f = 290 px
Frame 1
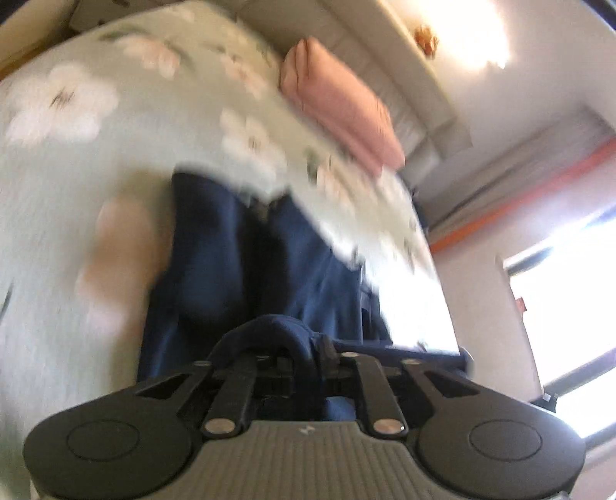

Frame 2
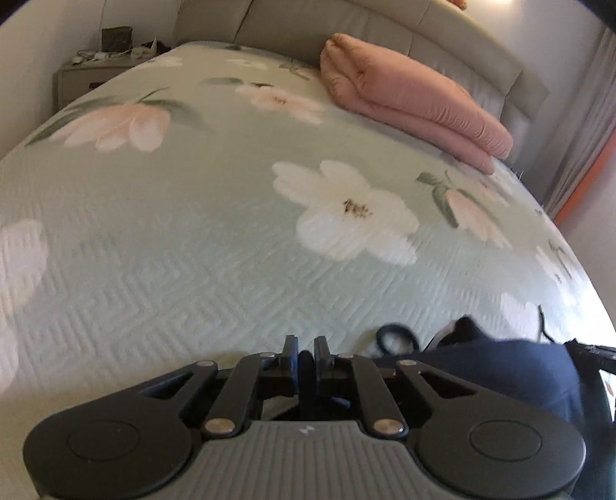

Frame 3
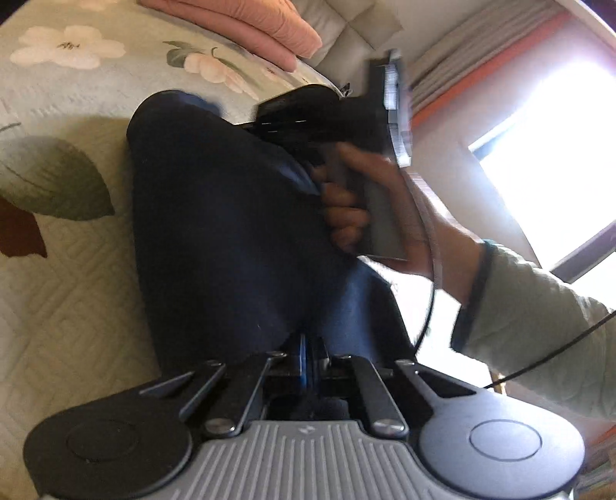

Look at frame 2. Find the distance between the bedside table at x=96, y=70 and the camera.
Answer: 0.687m.
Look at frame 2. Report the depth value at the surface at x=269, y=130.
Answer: 0.389m.
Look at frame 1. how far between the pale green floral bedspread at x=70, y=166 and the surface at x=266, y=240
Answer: 0.273m.
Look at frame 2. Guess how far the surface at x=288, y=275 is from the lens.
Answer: 0.223m.
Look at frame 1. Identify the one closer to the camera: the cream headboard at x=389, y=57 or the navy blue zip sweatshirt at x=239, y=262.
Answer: The navy blue zip sweatshirt.
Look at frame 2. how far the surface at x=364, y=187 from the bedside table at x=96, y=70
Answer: 1.174m.
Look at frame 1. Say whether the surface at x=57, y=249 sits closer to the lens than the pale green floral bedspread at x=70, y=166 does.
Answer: Yes.
